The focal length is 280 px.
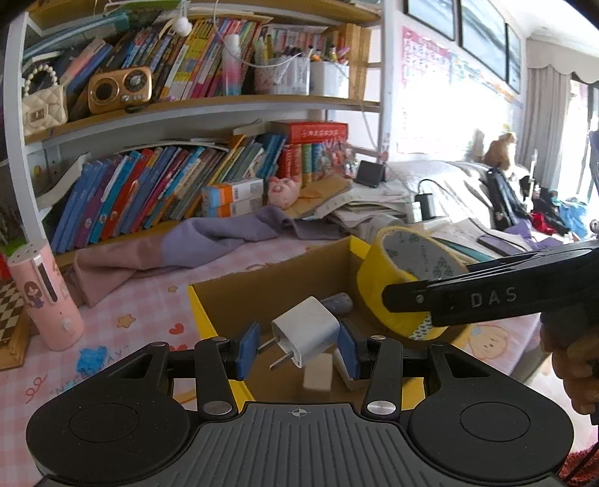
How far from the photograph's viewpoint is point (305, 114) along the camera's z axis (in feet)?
3.057

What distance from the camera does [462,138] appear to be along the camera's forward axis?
1568 mm

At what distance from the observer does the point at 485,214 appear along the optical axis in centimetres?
138.1

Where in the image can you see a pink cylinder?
[47, 296]

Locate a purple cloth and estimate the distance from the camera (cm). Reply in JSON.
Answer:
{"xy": [210, 240], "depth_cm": 57.6}

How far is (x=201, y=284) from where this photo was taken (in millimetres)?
297

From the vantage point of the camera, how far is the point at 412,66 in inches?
42.68

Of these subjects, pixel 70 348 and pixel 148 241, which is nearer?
pixel 70 348

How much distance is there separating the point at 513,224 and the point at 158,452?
199.5 cm

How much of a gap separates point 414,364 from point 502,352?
39.4 centimetres

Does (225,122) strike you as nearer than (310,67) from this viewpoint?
No

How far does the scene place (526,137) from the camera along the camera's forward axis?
232.2 cm

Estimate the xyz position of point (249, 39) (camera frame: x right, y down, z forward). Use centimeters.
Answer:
(-12.7, -53.7, 52.5)

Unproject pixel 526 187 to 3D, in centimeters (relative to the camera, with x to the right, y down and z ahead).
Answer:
(198.7, -62.0, 180.9)

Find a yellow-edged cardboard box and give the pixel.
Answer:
[210, 318]

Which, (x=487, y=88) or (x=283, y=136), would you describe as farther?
(x=487, y=88)

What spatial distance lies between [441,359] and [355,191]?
0.641 meters

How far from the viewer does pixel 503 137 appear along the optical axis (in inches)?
65.08

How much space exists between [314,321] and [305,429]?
8.6cm

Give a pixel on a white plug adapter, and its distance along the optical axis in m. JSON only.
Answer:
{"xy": [307, 332], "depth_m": 0.134}

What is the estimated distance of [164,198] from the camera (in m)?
0.608
